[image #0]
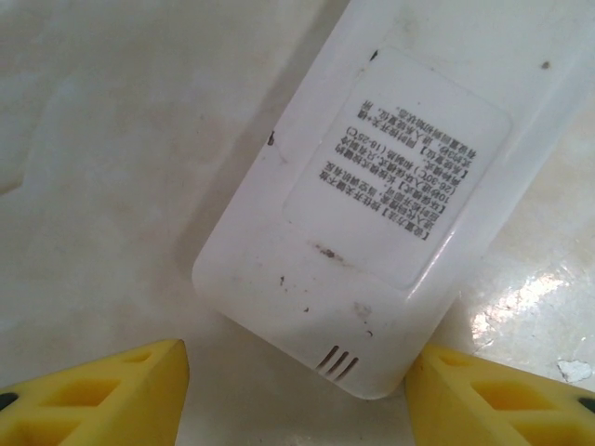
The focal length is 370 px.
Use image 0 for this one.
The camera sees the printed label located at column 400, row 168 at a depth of 0.073 m.
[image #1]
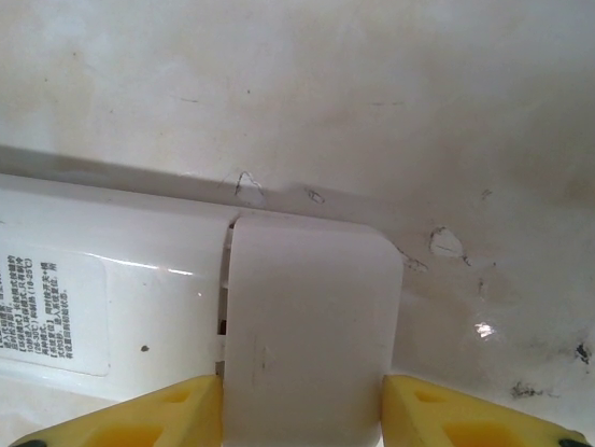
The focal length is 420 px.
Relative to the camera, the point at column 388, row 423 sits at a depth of 0.086 m.
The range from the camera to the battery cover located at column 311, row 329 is 0.088 m.
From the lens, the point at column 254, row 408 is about 0.090 m away.
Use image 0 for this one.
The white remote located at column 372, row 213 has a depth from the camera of 0.074 m.
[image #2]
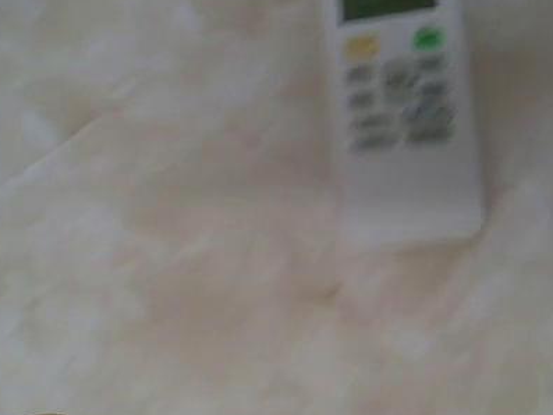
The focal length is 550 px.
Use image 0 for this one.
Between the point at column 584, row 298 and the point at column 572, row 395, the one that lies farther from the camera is the point at column 584, row 298.
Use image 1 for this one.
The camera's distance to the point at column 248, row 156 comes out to 0.100 m.
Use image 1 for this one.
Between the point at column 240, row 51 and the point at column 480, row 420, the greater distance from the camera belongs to the point at column 240, row 51.
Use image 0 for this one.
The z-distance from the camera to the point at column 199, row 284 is 0.081 m.
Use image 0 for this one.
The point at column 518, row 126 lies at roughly 0.071 m from the camera.
